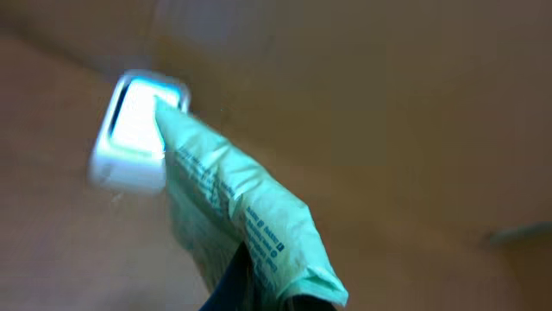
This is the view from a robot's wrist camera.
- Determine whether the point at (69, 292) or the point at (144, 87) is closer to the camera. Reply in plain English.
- The closer one is the point at (69, 292).
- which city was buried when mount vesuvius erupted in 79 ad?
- Pompeii was buried, along with nearby towns like Herculaneum.
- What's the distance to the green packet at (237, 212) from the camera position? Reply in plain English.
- It's 8.7 cm away.
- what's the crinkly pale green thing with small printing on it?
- a packet or wrapper
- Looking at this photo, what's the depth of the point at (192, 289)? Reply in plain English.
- That's 34.4 cm.
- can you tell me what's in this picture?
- A dark gripper at the bottom edge seems to be holding a pale green printed packet, with a blurry white rounded object with a bright face on the brown surface behind it.
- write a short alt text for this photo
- A crinkled pale green packet held up close over a blurry brown surface, with a glowing white object behind it.
